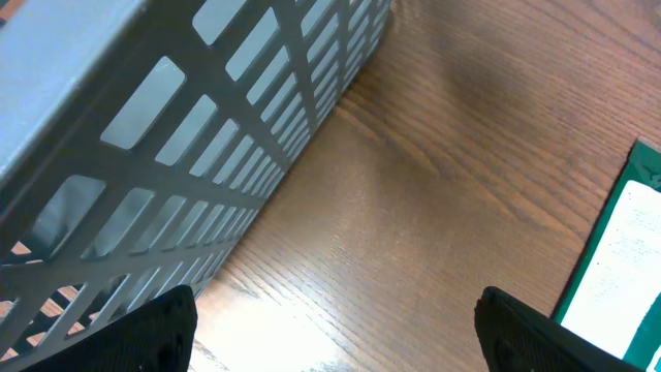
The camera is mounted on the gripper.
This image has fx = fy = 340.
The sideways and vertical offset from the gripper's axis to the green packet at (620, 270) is 24 centimeters to the right and 11 centimeters down.
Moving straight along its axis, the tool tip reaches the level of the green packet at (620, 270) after 14 centimeters.
